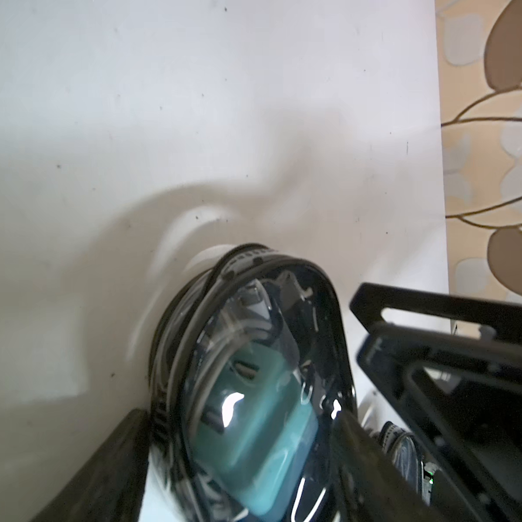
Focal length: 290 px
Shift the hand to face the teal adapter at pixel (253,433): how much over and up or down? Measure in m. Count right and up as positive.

[+0.004, -0.006]

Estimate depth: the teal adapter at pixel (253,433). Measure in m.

0.099

